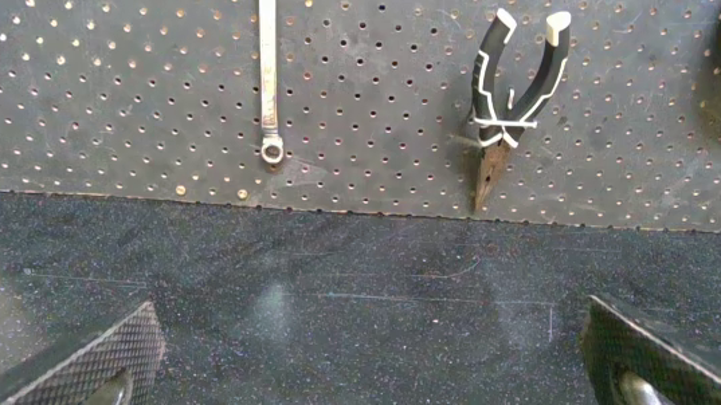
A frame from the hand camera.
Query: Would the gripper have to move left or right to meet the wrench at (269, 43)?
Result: I'd say left.
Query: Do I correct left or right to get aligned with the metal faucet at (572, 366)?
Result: This image doesn't seem to have a metal faucet in it.
